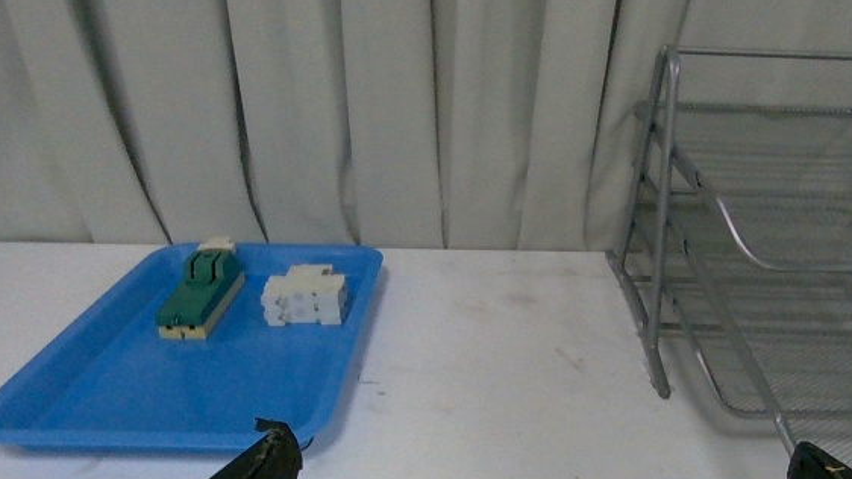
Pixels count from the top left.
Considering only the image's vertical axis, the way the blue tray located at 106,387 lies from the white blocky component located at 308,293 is down.
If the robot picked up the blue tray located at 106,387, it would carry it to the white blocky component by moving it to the right in the frame.
